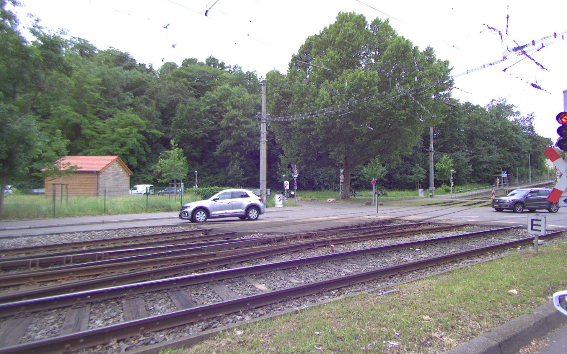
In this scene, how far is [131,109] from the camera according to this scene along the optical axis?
53.4m

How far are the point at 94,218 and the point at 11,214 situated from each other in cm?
487

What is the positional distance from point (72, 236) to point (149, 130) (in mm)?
46565

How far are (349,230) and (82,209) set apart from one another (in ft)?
57.1

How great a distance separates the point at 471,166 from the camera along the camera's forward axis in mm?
60880

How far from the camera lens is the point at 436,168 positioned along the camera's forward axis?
55143mm

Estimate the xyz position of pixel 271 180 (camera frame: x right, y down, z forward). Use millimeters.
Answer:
(-2783, 219, 56736)

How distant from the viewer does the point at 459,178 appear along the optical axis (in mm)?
58933

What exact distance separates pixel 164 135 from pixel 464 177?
2419 inches

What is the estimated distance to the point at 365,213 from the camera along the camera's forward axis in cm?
1666

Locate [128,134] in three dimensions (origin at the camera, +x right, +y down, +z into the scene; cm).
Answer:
(-2682, -733, 4965)

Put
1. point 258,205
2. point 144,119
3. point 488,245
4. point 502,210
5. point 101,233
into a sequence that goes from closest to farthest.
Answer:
point 488,245
point 101,233
point 258,205
point 502,210
point 144,119

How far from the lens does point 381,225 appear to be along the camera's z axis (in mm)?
12218

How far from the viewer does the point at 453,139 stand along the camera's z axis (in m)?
67.0

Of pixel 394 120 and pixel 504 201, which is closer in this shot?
pixel 504 201

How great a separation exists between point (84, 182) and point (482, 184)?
6892 cm

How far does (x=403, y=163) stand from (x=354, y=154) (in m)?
28.6

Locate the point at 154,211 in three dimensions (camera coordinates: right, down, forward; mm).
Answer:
(-8892, 2111, 19711)

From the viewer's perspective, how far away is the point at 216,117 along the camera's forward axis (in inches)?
2165

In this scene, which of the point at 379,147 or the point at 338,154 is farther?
the point at 379,147

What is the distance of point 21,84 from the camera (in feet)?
50.9

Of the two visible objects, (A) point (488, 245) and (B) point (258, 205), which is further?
(B) point (258, 205)

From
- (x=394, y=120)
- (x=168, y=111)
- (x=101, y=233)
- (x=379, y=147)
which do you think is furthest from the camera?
(x=168, y=111)
